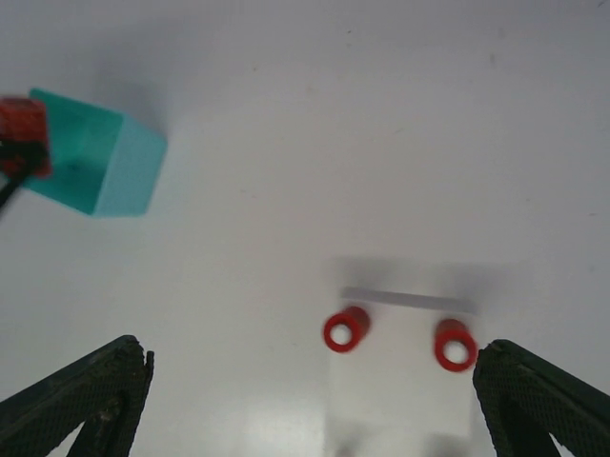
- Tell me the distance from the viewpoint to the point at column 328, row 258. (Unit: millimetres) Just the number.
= 357
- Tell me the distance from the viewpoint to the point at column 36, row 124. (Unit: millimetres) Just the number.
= 251
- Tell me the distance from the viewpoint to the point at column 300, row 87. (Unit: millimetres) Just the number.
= 382
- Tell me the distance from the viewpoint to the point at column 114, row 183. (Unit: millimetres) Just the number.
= 369
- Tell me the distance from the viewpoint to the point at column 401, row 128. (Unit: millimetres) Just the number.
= 347
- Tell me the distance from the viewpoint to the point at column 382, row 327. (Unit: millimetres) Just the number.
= 323
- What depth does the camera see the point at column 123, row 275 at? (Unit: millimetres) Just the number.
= 428
